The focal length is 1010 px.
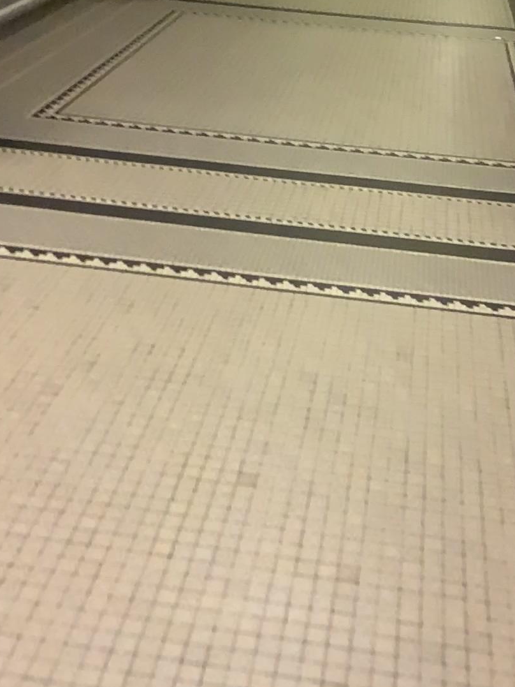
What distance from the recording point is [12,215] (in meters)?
3.66

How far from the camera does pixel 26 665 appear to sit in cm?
188

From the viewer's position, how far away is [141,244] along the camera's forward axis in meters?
3.49

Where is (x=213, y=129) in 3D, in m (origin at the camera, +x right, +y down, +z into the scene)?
(-0.21, -0.99, 4.63)

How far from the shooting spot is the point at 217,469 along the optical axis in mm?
2421

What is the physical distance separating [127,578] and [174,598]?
111 millimetres

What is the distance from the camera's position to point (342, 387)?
9.02 ft

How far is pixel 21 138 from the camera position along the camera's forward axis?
4.37 m

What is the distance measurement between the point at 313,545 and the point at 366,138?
281cm

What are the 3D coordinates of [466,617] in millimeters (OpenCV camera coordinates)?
(412, 537, 2029)

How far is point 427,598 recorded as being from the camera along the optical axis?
6.80 ft

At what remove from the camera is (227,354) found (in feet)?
9.43

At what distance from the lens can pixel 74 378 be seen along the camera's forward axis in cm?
273

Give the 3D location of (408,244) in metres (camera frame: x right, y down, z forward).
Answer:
(0.55, -0.36, 3.61)
